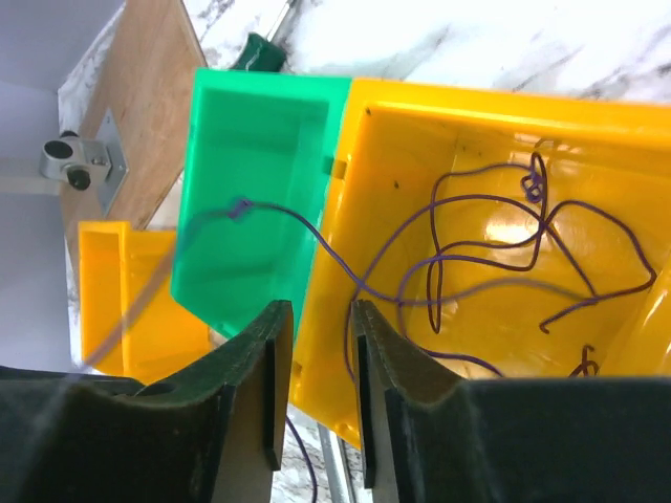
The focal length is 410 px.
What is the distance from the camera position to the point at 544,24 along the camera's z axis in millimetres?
183

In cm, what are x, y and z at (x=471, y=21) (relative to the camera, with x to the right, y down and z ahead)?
(6.7, -11.7, 20.6)

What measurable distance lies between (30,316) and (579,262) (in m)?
0.849

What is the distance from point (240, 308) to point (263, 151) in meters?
0.113

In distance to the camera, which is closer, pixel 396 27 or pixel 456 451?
pixel 456 451

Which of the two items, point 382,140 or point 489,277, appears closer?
point 382,140

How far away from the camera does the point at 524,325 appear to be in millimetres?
188

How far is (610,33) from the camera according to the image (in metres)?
0.166

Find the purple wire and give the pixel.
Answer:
(493, 263)

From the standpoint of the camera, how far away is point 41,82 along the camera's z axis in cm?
69.4

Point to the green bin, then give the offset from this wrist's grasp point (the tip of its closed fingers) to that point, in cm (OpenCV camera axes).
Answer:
(253,200), offset (-5.1, -5.5, 12.7)

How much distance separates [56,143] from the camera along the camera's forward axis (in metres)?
0.464

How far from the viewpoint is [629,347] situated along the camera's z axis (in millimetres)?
147

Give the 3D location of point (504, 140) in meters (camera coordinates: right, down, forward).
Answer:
(0.075, -0.051, 0.183)

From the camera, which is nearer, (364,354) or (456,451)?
(456,451)

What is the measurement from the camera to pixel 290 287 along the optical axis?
300mm

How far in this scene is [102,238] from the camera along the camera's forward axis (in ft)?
1.320

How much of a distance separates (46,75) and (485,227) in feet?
2.583
